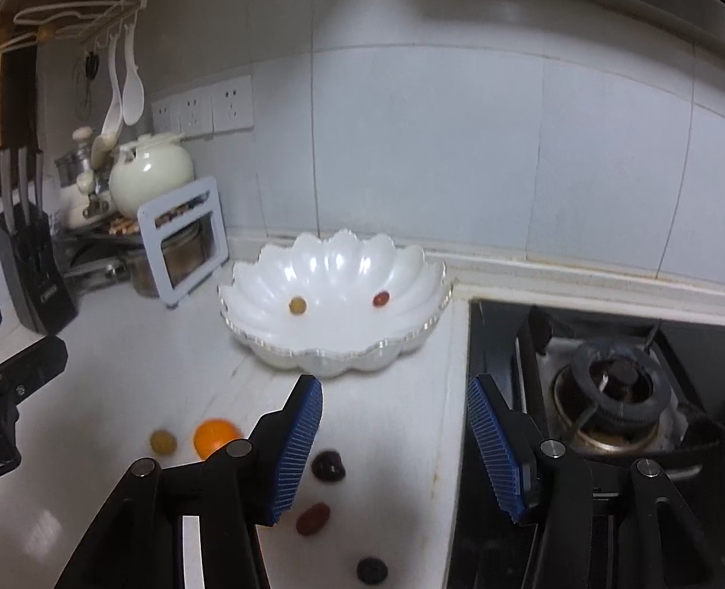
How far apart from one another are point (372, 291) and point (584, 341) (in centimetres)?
29.6

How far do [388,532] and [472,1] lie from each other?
1.961 feet

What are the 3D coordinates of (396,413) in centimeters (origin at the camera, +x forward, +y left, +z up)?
(32.1, -3.2, -11.6)

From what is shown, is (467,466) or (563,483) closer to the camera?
(563,483)

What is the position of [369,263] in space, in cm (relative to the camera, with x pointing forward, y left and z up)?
(51.8, -1.0, 4.6)

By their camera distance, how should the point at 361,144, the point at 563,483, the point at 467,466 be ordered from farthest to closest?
the point at 361,144
the point at 467,466
the point at 563,483

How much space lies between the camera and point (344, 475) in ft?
0.821

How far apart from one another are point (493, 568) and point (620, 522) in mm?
191

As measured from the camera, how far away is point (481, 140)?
425 millimetres

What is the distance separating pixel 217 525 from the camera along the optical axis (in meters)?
0.052

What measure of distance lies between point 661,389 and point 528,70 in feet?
1.393

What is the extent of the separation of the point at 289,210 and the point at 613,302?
22.47 inches

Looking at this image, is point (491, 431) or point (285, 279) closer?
point (491, 431)

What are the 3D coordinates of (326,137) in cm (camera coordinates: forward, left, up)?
(48.6, 5.9, 23.8)

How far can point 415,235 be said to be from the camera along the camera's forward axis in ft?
1.742

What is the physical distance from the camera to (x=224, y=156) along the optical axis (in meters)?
0.547

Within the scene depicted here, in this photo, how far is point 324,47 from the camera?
1.347 ft

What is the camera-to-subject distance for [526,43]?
13.07 inches

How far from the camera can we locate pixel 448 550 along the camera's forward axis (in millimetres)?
197

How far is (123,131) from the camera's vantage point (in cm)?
57.3

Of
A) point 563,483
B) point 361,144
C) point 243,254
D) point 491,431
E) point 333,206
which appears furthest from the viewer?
point 243,254

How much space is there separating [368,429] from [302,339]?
0.153 metres

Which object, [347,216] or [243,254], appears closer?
[347,216]
